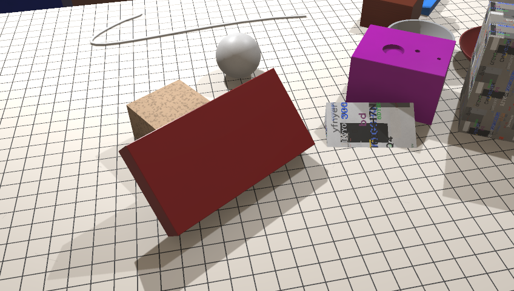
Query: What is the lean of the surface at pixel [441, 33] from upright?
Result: Approx. 17 degrees
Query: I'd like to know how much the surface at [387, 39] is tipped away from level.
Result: Approx. 0 degrees
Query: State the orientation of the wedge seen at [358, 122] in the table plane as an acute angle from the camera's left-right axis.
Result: Approx. 2 degrees
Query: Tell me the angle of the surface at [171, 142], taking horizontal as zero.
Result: Approx. 45 degrees
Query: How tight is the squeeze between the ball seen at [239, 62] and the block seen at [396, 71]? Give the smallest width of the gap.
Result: Approx. 12 centimeters
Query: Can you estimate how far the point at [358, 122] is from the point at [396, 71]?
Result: Approx. 7 centimeters
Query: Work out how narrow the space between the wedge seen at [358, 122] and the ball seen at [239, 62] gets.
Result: Approx. 11 centimeters
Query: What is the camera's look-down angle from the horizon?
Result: Approx. 42 degrees
